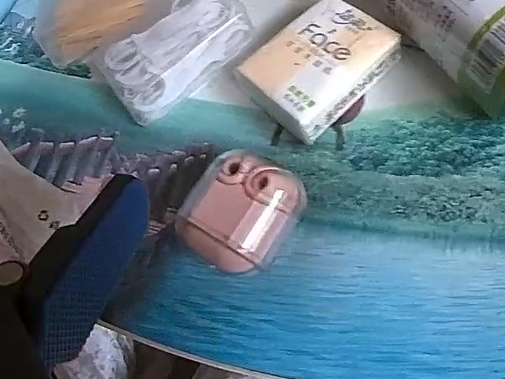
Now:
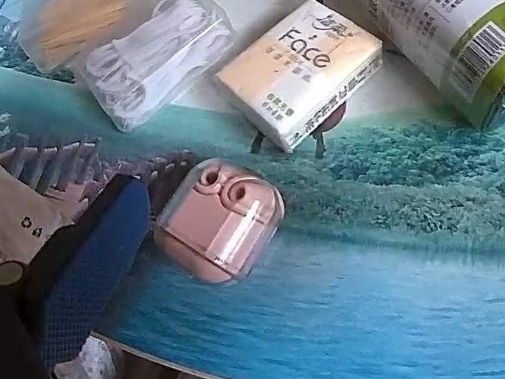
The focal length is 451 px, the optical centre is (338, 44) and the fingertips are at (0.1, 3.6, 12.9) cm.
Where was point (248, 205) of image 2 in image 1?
[271, 195]
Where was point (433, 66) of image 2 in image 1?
[450, 59]
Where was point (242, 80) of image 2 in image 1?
[264, 73]
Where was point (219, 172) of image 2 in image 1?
[241, 162]
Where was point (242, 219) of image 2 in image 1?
[265, 208]
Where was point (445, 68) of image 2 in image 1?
[462, 61]
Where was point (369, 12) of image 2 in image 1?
[387, 7]
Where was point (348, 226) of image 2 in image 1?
[369, 216]
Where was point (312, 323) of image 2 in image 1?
[334, 312]
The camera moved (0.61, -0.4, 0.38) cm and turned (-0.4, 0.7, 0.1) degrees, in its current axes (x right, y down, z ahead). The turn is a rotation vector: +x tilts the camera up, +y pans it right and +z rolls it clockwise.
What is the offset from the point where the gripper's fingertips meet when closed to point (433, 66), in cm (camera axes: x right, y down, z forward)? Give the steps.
Match in image 1: (450, 59)
Lens distortion: too large to triangulate
Estimated depth ≈ 17.6 cm
Right of the camera = (x − centre x) × depth / focal length = (433 − 338) × 17.6 / 451 = 3.7 cm
Down from the camera = (y − centre y) × depth / focal length = (66 − 44) × 17.6 / 451 = 0.9 cm
From the fingertips = (right, down, depth) − fingertips = (3.7, 0.9, 17.6) − (0.1, 3.6, 12.9) = (3.6, -2.7, 4.7) cm
Between the fingers? no
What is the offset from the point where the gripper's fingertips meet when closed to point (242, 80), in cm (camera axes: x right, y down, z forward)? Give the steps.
Match in image 1: (264, 73)
Lens distortion: small
With the camera's turn undone = (264, 73) rotated by (0.4, -0.7, -0.1) degrees = (258, 70)
Parallax in x = 258 − 242 = 16 px
Pixels from centre = 258 − 338 = -80 px
Depth = (focal length × move right − pixels from centre × move ahead) / parallax = (451 × 0.61 − (-80) × 0.38) / 16 = (275.11 − (-30.4)) / 16 = 305.51 / 16 = 19.1 cm
Right of the camera = (x − centre x) × depth / focal length = (242 − 338) × 19.1 / 451 = -4.1 cm
Down from the camera = (y − centre y) × depth / focal length = (80 − 44) × 19.1 / 451 = 1.5 cm
From the fingertips = (right, down, depth) − fingertips = (-4.1, 1.5, 19.1) − (0.1, 3.6, 12.9) = (-4.2, -2.1, 6.2) cm
Between the fingers? no
